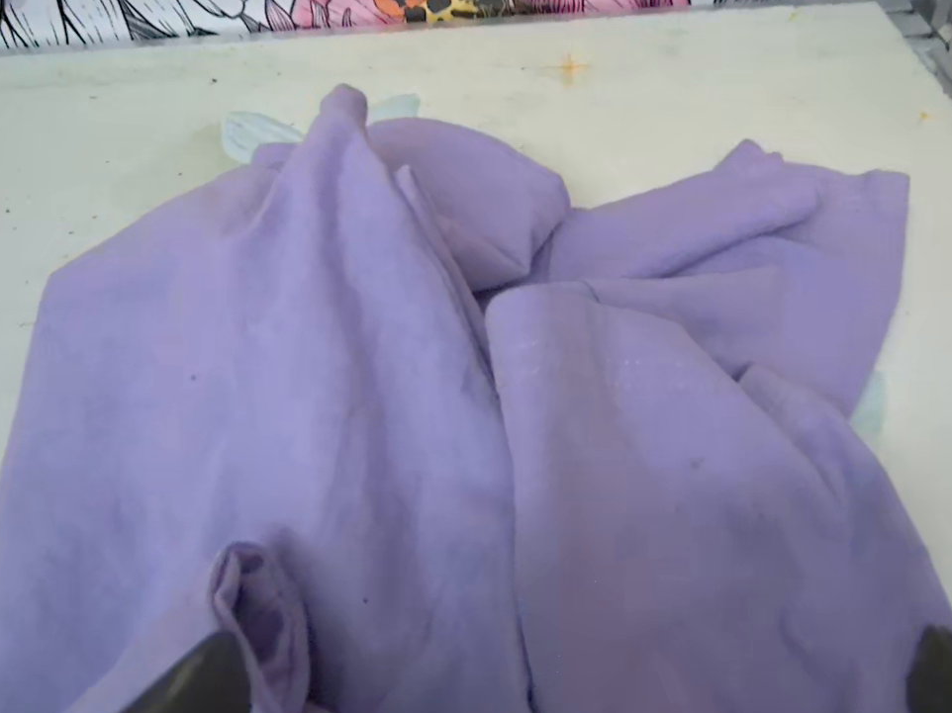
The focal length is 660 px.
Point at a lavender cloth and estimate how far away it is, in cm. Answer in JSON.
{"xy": [538, 526], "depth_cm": 14.7}
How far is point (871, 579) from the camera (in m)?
0.182
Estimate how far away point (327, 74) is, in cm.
38.1
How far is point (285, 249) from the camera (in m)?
0.182
